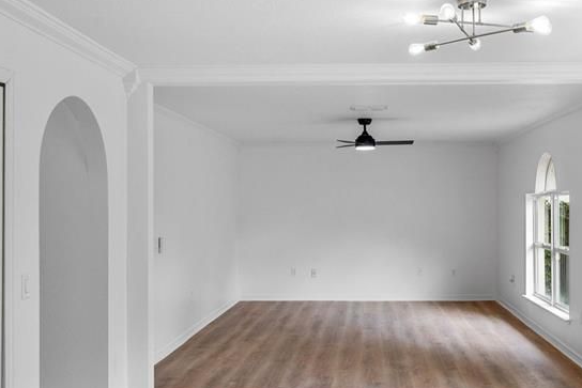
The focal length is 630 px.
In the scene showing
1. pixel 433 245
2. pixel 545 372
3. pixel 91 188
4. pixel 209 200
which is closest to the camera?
pixel 91 188

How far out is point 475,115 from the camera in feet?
21.4

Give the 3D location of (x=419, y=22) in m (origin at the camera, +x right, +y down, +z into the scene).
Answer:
(0.65, -0.85, 3.11)

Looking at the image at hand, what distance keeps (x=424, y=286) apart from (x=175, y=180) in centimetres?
457

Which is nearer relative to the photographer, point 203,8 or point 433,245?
point 203,8

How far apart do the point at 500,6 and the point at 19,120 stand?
7.86 feet

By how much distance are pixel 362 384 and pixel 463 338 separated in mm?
2123

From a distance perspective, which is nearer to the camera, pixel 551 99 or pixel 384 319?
pixel 551 99

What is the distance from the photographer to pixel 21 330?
3.25 m

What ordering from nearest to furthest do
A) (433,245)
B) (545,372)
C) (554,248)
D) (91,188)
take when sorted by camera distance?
(91,188)
(545,372)
(554,248)
(433,245)

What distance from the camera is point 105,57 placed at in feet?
13.5

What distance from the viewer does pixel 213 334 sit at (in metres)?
7.42

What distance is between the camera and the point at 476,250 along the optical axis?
9440mm

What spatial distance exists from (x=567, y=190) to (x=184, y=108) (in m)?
3.88

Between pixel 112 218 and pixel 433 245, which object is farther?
pixel 433 245

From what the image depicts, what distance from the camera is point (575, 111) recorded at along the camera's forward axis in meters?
5.78

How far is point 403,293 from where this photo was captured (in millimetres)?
9575

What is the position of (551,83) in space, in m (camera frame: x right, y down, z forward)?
(1.84, -0.78, 4.29)

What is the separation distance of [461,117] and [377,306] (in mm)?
3571

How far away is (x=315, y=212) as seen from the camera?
9.77 metres

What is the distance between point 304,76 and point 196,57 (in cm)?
73

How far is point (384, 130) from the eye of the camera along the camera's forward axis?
7.85 meters

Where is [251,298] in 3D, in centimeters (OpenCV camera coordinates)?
(-59, 164, 985)
